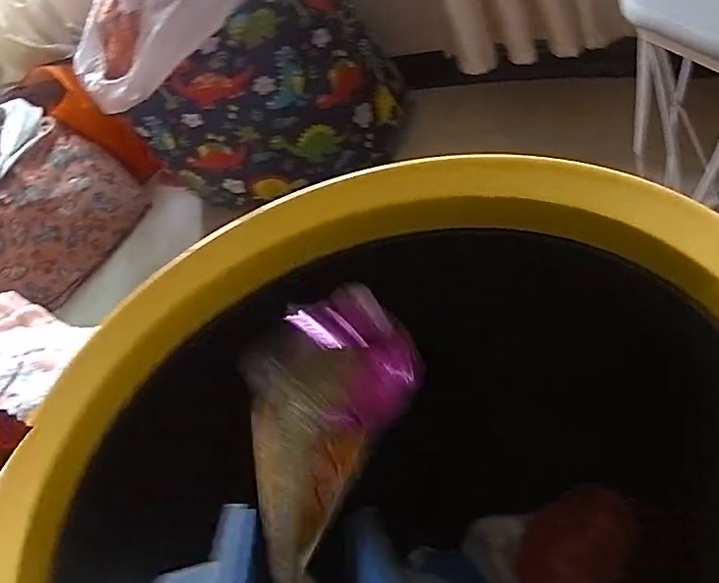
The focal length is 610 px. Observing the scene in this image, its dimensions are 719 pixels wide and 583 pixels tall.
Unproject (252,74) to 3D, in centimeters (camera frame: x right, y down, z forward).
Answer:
(-17.6, -37.9, 98.5)

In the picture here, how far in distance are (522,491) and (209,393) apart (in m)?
0.167

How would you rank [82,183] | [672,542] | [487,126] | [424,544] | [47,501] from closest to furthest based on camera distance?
[47,501], [672,542], [424,544], [487,126], [82,183]

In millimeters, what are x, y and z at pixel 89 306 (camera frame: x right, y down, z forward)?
(-626, 22, 1309)

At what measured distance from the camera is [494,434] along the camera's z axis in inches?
10.72

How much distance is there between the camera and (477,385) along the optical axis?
257 millimetres

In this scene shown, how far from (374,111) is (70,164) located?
0.756 meters

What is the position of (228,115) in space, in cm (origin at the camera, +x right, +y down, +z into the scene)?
(-22.9, -32.3, 103.8)

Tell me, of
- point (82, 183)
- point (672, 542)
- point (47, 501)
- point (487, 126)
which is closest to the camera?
point (47, 501)

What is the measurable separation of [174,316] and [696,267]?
7.26 inches

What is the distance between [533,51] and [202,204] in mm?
831

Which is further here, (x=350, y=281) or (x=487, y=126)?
(x=487, y=126)

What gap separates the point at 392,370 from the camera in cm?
12.1

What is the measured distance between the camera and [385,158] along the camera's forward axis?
1.211 meters

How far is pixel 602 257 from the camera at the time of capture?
194mm

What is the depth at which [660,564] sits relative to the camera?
221 millimetres

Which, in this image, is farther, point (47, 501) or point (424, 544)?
point (424, 544)

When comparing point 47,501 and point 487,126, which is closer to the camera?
point 47,501

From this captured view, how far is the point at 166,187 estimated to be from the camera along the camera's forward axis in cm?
155.4

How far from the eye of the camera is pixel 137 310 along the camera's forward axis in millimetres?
222

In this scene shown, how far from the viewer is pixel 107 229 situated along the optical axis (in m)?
1.406

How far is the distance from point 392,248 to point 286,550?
0.139 meters

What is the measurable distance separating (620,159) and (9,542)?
1.071 meters
